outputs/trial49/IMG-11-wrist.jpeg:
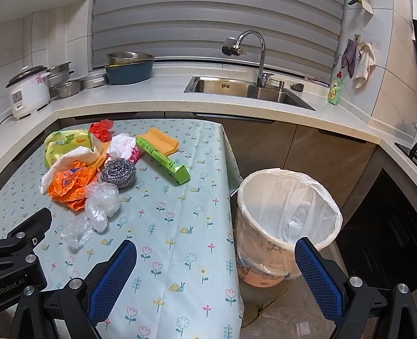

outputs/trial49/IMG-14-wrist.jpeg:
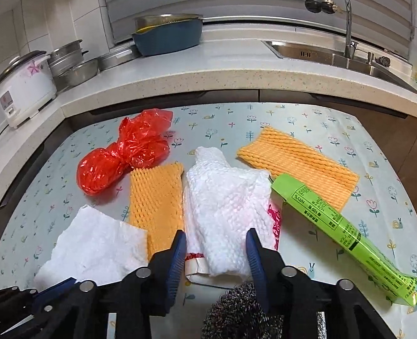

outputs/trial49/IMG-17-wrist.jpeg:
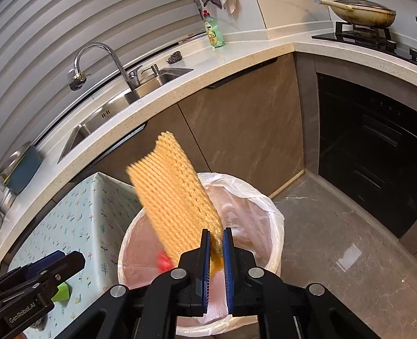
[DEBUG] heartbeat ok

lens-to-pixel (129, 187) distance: 55 cm
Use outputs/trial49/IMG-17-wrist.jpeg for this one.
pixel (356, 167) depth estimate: 67 cm
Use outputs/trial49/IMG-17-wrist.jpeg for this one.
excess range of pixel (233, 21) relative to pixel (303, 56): 18 cm
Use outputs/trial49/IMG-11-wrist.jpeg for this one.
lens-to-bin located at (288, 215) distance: 53 cm
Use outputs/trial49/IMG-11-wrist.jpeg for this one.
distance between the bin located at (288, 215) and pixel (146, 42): 122 cm
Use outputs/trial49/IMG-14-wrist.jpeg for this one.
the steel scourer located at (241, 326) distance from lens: 8 cm
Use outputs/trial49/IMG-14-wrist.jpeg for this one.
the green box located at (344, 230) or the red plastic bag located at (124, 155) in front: The green box
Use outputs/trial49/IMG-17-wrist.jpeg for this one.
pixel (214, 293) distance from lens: 26 cm
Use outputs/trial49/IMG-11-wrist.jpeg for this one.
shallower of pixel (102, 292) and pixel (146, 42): Pixel (102, 292)
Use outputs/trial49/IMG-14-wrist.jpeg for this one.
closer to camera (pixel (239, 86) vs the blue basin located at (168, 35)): Pixel (239, 86)
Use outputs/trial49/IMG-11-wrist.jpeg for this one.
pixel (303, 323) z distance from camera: 67 cm
